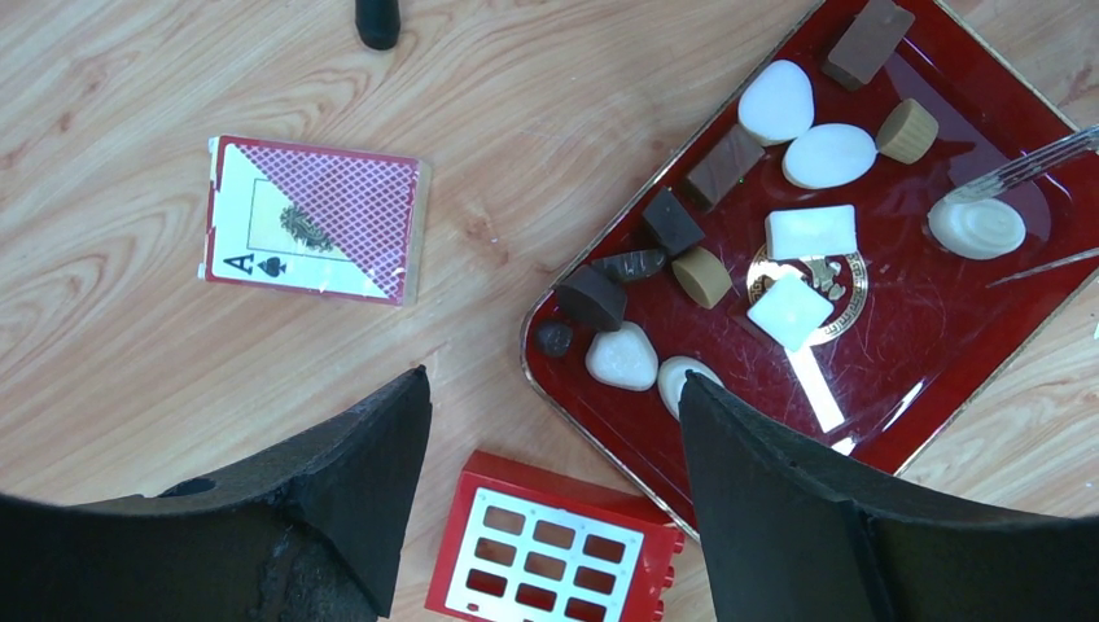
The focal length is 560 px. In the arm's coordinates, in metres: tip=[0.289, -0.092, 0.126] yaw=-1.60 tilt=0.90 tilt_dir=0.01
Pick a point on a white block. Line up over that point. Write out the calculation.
White block: pixel (791, 310)
Going straight down, the gripper lands at: (567, 355)
Gap right in the picture ~ 0.097 m
Gap up in the picture ~ 0.021 m
Picture right, in the arm's axes = (cos(yaw), sin(yaw)) = (cos(-1.60), sin(-1.60)) = (-0.029, -1.000)
Picture up, in the arm's axes = (-sin(yaw), cos(yaw)) = (1.000, -0.029)
Move = gap right * picture right + gap up * picture up = 0.097 * (-0.029, -1.000) + 0.021 * (1.000, -0.029) = (0.018, -0.098) m
Goal = tip + move = (0.289, -0.092) + (0.018, -0.098) = (0.307, -0.190) m
Length of the move = sqrt(0.018**2 + (-0.098)**2) = 0.100 m
Lined up before the move (within 0.02 m)? 0.100 >= 0.02, so no
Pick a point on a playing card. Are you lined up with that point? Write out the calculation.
Playing card: pixel (314, 217)
Going straight down, the gripper lands at: (567, 355)
Gap right in the picture ~ -0.111 m
Gap up in the picture ~ 0.060 m
Picture right, in the arm's axes = (cos(yaw), sin(yaw)) = (cos(-1.60), sin(-1.60)) = (-0.029, -1.000)
Picture up, in the arm's axes = (-sin(yaw), cos(yaw)) = (1.000, -0.029)
Move = gap right * picture right + gap up * picture up = -0.111 * (-0.029, -1.000) + 0.060 * (1.000, -0.029) = (0.063, 0.109) m
Goal = tip + move = (0.289, -0.092) + (0.063, 0.109) = (0.352, 0.017) m
Length of the move = sqrt(0.063**2 + 0.109**2) = 0.126 m
Lined up (within 0.02 m)? 0.126 >= 0.02, so no
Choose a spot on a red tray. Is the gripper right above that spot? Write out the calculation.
Red tray: pixel (925, 329)
Going straight down, the gripper lands at: (567, 355)
Gap right in the picture ~ 0.167 m
Gap up in the picture ~ 0.013 m
Picture right, in the arm's axes = (cos(yaw), sin(yaw)) = (cos(-1.60), sin(-1.60)) = (-0.029, -1.000)
Picture up, in the arm's axes = (-sin(yaw), cos(yaw)) = (1.000, -0.029)
Move = gap right * picture right + gap up * picture up = 0.167 * (-0.029, -1.000) + 0.013 * (1.000, -0.029) = (0.008, -0.167) m
Goal = tip + move = (0.289, -0.092) + (0.008, -0.167) = (0.297, -0.259) m
Length of the move = sqrt(0.008**2 + (-0.167)**2) = 0.167 m
Lined up (within 0.02 m)? 0.167 >= 0.02, so no
